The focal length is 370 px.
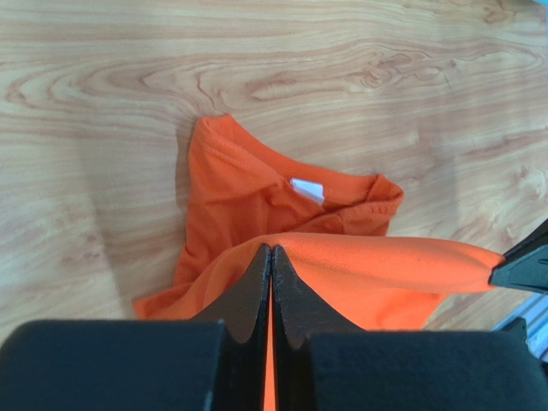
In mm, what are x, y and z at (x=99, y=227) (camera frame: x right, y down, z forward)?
(-113, 14, 239)

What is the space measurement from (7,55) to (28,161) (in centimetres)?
6.0

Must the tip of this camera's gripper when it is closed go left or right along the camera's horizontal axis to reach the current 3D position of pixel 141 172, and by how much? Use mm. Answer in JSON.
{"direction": "left", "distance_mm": 89}

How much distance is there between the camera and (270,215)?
30.3 centimetres

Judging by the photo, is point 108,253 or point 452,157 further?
point 452,157

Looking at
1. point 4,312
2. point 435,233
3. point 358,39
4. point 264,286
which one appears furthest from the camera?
point 435,233

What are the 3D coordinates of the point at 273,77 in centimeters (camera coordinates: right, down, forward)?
(-0.1, -10.5, 30.5)

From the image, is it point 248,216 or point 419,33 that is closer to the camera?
point 248,216

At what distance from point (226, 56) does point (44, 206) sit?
0.540ft

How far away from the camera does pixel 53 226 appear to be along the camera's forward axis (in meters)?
0.224

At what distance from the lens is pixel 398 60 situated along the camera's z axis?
1.272 ft

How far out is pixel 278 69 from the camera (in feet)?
1.009

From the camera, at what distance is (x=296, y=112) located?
1.049 ft

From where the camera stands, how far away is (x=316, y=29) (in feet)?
1.071

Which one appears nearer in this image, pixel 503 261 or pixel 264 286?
pixel 264 286

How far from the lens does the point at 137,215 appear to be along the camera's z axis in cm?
25.2

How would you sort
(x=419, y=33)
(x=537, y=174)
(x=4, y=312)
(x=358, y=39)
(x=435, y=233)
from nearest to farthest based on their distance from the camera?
(x=4, y=312) → (x=358, y=39) → (x=419, y=33) → (x=435, y=233) → (x=537, y=174)

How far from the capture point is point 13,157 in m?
0.211

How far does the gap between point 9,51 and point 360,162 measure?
0.286 meters

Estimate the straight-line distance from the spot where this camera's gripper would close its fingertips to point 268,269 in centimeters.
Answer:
2.9

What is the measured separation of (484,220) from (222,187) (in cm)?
39.6

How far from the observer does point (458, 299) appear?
1.565ft

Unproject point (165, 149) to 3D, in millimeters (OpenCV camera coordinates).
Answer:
(-76, -39, 260)

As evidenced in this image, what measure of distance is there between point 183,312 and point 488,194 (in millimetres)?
445

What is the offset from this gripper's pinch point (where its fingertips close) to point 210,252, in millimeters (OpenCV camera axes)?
(-46, 14, 123)

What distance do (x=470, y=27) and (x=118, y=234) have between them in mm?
472

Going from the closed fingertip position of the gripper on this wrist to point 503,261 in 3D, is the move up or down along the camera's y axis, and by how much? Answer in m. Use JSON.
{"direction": "down", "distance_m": 0.021}
